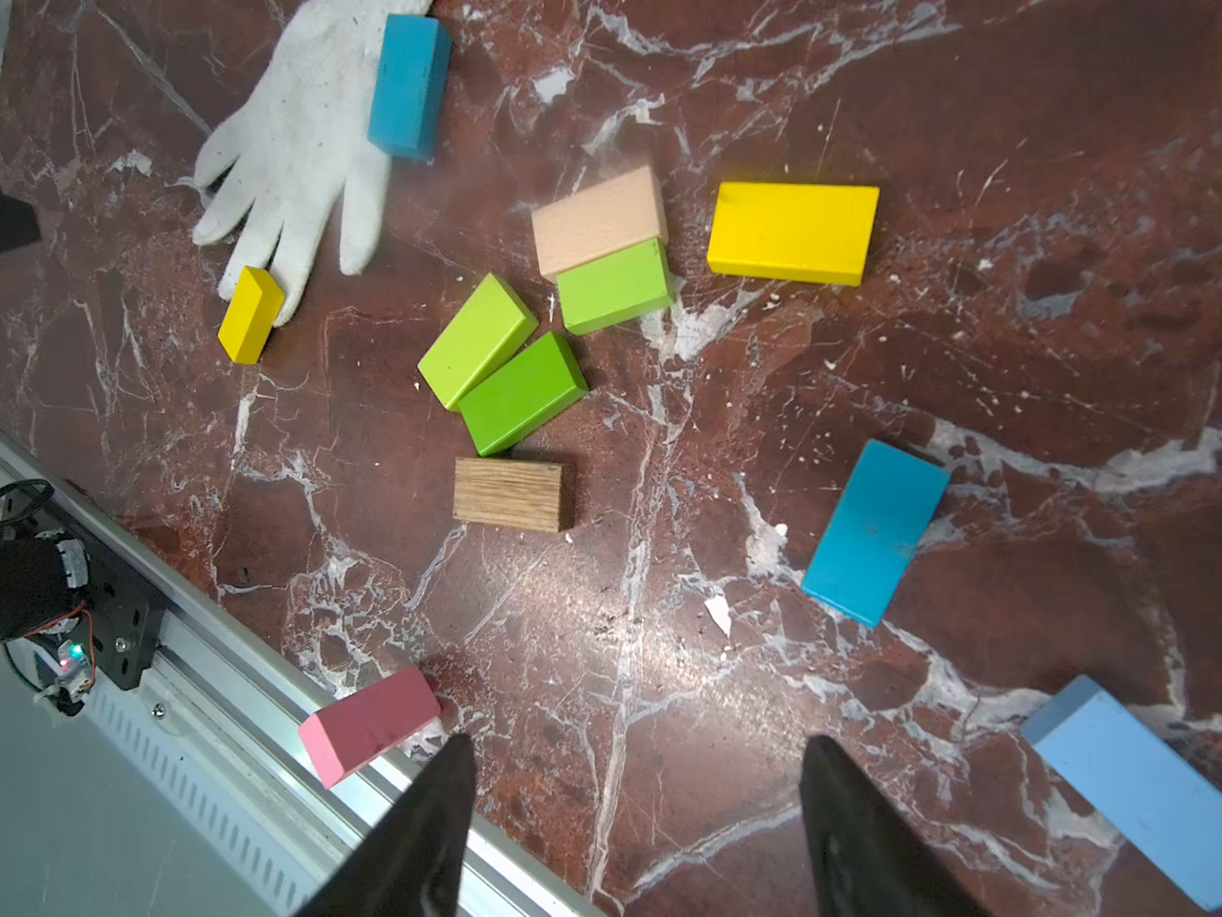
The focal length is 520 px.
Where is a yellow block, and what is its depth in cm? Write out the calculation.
Pixel: (787, 231)
Edge pixels: (713, 224), (869, 236)
Apparent size = √((869 - 713)² + (236 - 224)²) = 156 px
Actual size ≈ 6.0 cm
Depth = focal length · actual size / apparent size = 520 · 6.0 / 156 = 20.0 cm
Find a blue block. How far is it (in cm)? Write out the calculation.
Pixel: (1144, 788)
Edge pixels: (1120, 831), (1185, 761)
Apparent size = √((1185 - 1120)² + (831 - 761)²) = 96 px
Actual size ≈ 2.9 cm
Depth = focal length · actual size / apparent size = 520 · 2.9 / 96 = 15.7 cm
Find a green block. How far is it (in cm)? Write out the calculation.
Pixel: (493, 322)
Edge pixels: (432, 390), (516, 296)
Apparent size = √((516 - 432)² + (390 - 296)²) = 126 px
Actual size ≈ 6.2 cm
Depth = focal length · actual size / apparent size = 520 · 6.2 / 126 = 25.6 cm
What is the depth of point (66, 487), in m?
0.401
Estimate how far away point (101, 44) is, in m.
0.385
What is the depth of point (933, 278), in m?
0.197
